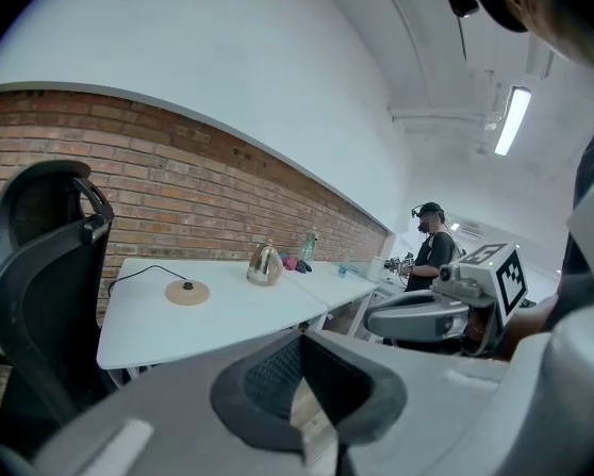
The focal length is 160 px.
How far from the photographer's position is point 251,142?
78.3 centimetres

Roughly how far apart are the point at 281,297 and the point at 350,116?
1.534m

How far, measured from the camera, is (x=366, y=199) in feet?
5.723

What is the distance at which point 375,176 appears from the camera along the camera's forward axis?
1767 mm

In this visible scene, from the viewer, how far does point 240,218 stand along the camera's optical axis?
94.7 centimetres

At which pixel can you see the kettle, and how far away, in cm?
(265, 265), 76.7 cm

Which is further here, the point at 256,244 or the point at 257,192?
the point at 256,244

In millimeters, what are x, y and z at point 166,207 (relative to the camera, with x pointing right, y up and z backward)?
(-627, 157, -655)

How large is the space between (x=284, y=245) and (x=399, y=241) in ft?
10.506

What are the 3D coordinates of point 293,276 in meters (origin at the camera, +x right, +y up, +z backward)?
(-0.024, -0.242, -0.991)

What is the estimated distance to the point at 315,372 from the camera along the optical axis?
8.1cm

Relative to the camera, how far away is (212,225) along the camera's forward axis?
838 millimetres

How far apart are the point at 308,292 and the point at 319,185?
920 millimetres

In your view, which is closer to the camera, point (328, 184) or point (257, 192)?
point (257, 192)

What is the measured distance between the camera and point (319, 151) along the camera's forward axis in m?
1.066

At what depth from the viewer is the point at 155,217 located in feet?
2.063

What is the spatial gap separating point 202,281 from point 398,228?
357.2cm

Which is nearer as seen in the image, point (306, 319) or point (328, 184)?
point (306, 319)
